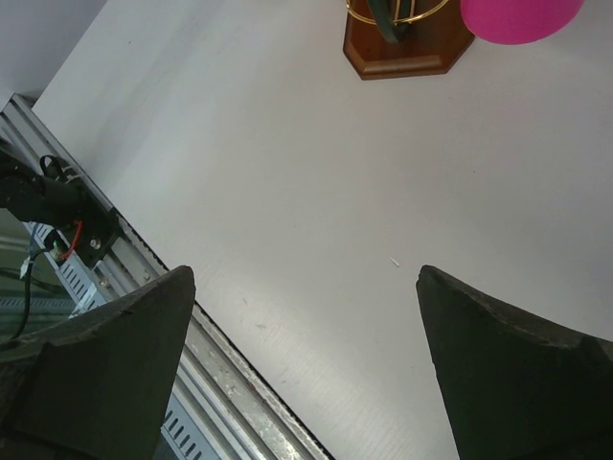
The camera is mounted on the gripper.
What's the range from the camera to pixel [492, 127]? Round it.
36 centimetres

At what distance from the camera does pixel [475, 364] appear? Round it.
10 centimetres

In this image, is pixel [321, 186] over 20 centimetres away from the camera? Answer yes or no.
yes

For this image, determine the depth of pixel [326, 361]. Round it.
36 centimetres

